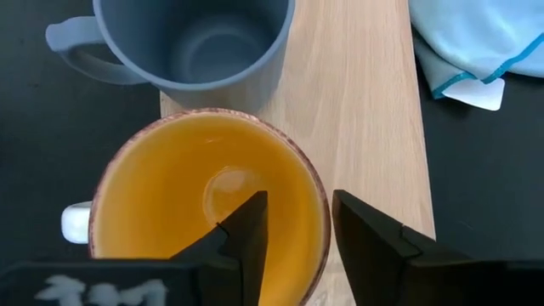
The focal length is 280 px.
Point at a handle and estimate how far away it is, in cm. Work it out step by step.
Pixel: (76, 213)
Edge pixels: (73, 242), (76, 204)
Apparent span = √((76 - 73)² + (242 - 204)²) = 38 px
Physical span ≈ 1.7 cm
Distance from the camera = focal length · physical span / apparent span = 280 · 1.7 / 38 = 12.5 cm
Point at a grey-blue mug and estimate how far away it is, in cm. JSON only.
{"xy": [201, 47], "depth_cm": 20.5}
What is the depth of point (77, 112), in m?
0.241
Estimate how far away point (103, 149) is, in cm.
23.8
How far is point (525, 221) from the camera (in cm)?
25.6
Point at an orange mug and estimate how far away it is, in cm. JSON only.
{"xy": [208, 155], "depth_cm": 13.2}
